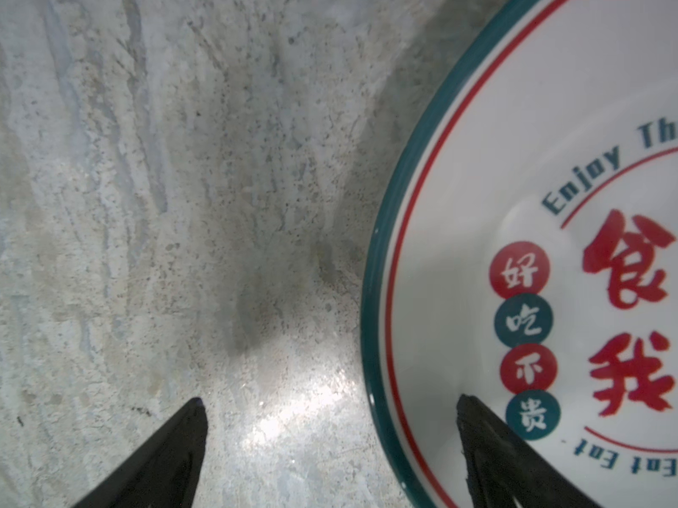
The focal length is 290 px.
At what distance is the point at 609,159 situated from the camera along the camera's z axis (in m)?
0.085

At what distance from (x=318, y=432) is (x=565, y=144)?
124mm

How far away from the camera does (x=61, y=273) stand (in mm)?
109

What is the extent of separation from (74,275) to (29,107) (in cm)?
5.8

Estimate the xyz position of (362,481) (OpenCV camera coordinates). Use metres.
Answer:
(0.009, 0.087, 0.118)

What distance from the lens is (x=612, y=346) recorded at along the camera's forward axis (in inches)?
3.78

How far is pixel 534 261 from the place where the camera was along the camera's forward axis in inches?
3.64

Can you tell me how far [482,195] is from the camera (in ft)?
0.279

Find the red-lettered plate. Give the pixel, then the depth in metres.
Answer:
[484,176], 0.083 metres

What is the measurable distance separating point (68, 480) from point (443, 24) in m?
0.227

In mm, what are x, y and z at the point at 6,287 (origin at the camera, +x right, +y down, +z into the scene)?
(-135, 13, 112)

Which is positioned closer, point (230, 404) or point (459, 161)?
point (459, 161)

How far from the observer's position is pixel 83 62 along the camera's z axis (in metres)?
0.094

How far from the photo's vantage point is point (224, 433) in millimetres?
118

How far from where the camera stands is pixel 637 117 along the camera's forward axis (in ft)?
0.269

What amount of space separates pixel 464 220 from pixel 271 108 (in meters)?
0.070

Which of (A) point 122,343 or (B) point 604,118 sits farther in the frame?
(A) point 122,343

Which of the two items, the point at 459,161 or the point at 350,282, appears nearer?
the point at 459,161
